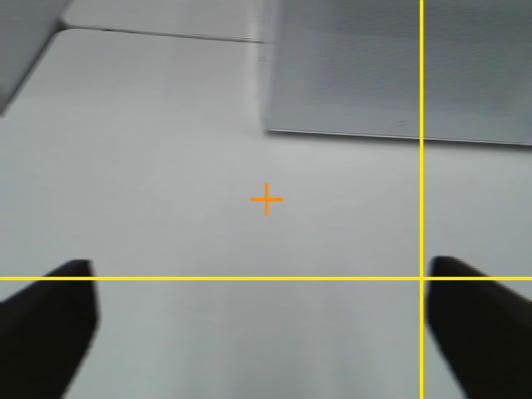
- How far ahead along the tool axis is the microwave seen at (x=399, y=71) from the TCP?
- 36.4 cm
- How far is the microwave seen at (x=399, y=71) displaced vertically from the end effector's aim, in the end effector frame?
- 2.5 cm up
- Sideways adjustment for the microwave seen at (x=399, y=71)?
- 15.4 cm to the right
